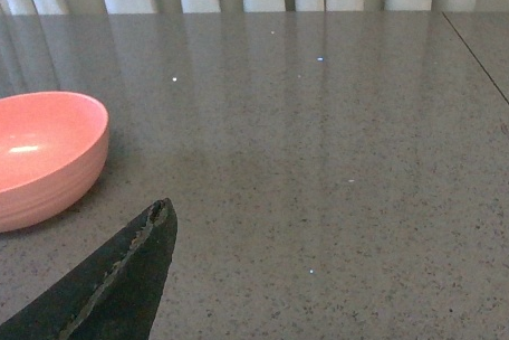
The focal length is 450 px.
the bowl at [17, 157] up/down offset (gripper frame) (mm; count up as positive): -139
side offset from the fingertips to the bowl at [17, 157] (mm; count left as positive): +238
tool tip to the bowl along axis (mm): 206
